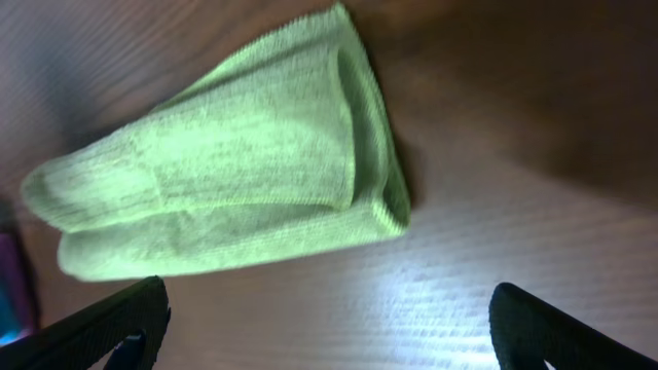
1. How far do I need to slide sideways to line up with the green cloth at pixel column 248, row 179? A rough figure will do. Reply in plain English.
Approximately 4 cm left.
2. 5.2 cm forward along the gripper axis — would that still leave it short of the green cloth?
yes
